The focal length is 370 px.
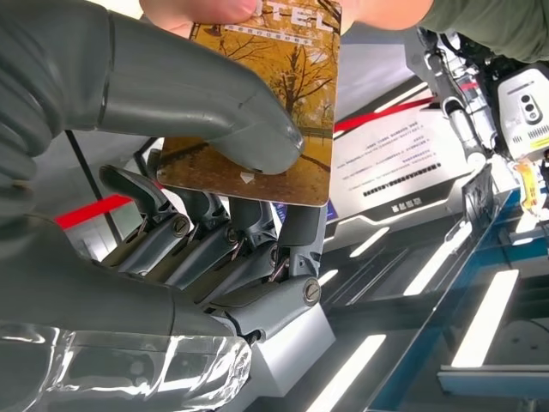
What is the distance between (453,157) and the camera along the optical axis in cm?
617.9

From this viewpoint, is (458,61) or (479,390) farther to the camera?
(479,390)

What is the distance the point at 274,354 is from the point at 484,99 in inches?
106.47

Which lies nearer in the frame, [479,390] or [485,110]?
[485,110]

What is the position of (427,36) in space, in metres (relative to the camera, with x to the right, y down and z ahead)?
(0.758, -0.838, 1.798)

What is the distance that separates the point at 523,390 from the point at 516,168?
1263mm

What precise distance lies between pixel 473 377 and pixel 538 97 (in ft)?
5.43

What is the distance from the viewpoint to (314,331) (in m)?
3.79

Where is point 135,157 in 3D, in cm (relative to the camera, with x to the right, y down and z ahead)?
(-141.1, -49.5, 383.2)

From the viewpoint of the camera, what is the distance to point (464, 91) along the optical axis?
1.74 m

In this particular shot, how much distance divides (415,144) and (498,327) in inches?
164.75

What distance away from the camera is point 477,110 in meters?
1.72

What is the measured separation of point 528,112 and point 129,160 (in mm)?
3484

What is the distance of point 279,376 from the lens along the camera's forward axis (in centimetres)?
335.9

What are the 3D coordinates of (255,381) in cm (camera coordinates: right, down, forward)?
(-18.1, 167.1, 349.2)

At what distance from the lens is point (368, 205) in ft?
21.36

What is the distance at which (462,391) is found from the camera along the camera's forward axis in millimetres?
2255

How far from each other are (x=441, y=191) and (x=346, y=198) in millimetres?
1601

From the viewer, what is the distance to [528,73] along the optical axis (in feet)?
4.91

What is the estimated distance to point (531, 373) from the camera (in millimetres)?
1923
